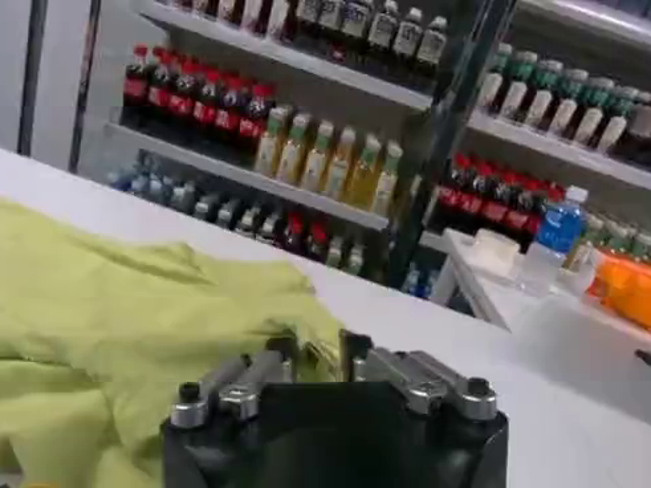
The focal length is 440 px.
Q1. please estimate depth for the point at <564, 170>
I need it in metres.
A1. 1.498 m

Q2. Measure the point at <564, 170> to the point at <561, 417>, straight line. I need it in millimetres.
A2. 1278 mm

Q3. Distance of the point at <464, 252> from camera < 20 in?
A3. No

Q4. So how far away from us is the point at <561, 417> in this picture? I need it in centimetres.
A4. 43.0 cm

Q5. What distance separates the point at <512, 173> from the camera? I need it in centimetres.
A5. 132.3 cm

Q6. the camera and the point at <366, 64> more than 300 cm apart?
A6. No

